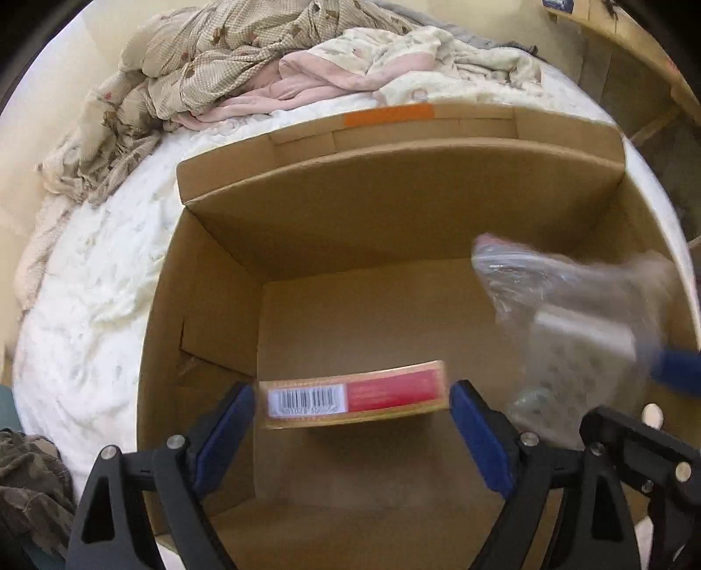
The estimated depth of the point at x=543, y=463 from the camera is 0.05 m.
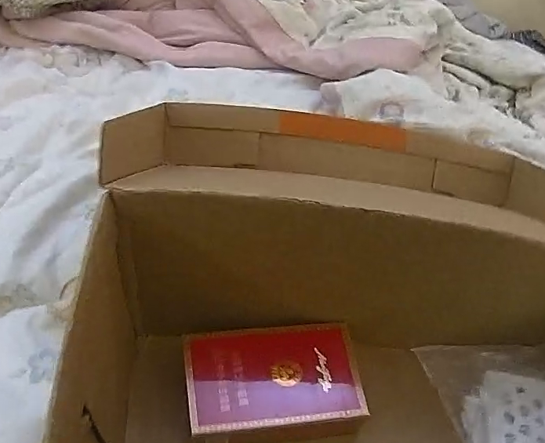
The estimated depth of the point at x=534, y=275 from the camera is 0.22 m.
